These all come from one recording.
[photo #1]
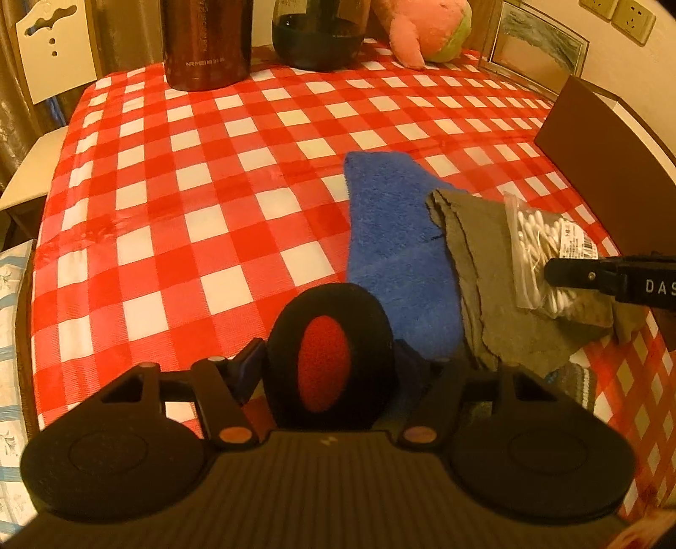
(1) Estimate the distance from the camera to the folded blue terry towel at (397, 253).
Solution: The picture puts the folded blue terry towel at (397, 253) at a depth of 0.186 m.
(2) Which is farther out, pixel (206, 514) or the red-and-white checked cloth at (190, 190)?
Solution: Comparing pixel (206, 514) with the red-and-white checked cloth at (190, 190), the object at greater depth is the red-and-white checked cloth at (190, 190).
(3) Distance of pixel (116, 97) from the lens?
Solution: Pixel (116, 97) appears at a camera distance of 0.286 m.
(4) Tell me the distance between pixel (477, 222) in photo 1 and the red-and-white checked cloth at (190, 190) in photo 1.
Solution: The direct distance between pixel (477, 222) in photo 1 and the red-and-white checked cloth at (190, 190) in photo 1 works out to 0.209 m.
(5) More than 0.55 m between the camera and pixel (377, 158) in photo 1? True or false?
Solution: False
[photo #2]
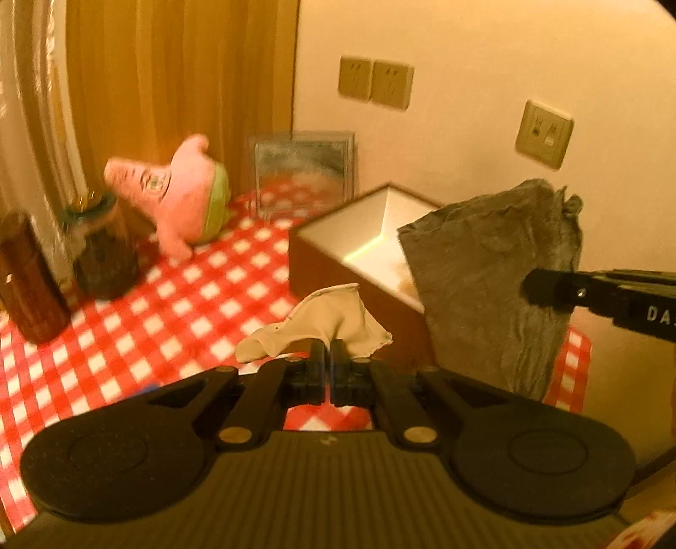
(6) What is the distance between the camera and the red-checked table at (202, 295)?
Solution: Looking through the camera, the red-checked table at (202, 295) is about 0.465 m away.
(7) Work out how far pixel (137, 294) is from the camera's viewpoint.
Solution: The estimated depth of pixel (137, 294) from the camera is 0.450 m.
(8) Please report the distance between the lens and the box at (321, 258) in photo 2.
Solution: Along the camera's viewing axis, the box at (321, 258) in photo 2 is 0.385 m out.
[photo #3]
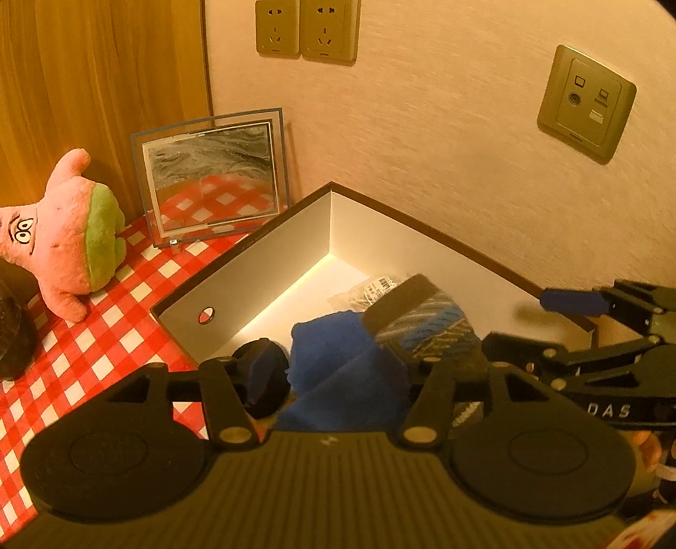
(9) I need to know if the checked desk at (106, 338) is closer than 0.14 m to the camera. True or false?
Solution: False
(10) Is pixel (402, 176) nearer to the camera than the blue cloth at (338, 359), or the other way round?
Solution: When the blue cloth at (338, 359) and pixel (402, 176) are compared by distance to the camera, the closer is the blue cloth at (338, 359).
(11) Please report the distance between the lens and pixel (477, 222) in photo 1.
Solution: The range from the camera to pixel (477, 222) in photo 1 is 0.189 m.
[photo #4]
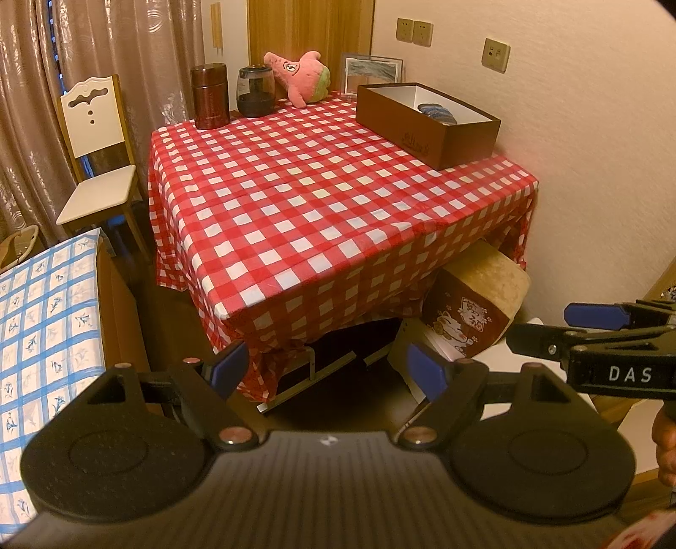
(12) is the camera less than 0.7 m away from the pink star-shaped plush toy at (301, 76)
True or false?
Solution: False
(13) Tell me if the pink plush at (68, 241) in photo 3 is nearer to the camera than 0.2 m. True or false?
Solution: False
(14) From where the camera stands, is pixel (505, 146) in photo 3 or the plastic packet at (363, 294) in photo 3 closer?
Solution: Measured from the camera, the closer of pixel (505, 146) in photo 3 and the plastic packet at (363, 294) in photo 3 is pixel (505, 146) in photo 3.
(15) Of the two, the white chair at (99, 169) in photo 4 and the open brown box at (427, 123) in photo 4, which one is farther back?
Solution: From the camera's viewpoint, the farther of the white chair at (99, 169) in photo 4 and the open brown box at (427, 123) in photo 4 is the white chair.
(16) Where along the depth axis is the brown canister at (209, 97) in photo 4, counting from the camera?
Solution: The brown canister at (209, 97) in photo 4 lies at roughly 0.760 m from the camera.
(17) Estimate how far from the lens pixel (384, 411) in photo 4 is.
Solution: The z-distance from the camera to pixel (384, 411) in photo 4 is 1.009 m.
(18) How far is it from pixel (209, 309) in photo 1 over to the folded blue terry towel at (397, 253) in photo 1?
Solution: The estimated distance from the folded blue terry towel at (397, 253) in photo 1 to pixel (209, 309) in photo 1 is 0.117 m.
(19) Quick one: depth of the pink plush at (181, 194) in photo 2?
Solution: The pink plush at (181, 194) in photo 2 lies at roughly 0.475 m from the camera.
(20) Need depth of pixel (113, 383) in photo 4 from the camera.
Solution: The scene depth at pixel (113, 383) in photo 4 is 0.075 m.
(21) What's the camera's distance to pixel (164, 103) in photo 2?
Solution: Pixel (164, 103) in photo 2 appears at a camera distance of 0.460 m.
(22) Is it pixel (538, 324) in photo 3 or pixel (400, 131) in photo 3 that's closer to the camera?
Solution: Between pixel (538, 324) in photo 3 and pixel (400, 131) in photo 3, the one closer to the camera is pixel (538, 324) in photo 3.
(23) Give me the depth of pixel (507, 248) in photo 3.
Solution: Pixel (507, 248) in photo 3 has a depth from the camera of 0.325 m.
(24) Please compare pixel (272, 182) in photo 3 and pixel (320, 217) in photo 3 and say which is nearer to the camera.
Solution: Of pixel (272, 182) in photo 3 and pixel (320, 217) in photo 3, the one in front from the camera's view is pixel (320, 217) in photo 3.
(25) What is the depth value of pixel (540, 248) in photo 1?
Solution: Judging by eye, pixel (540, 248) in photo 1 is 0.179 m from the camera.
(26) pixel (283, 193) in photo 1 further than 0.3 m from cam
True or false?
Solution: False
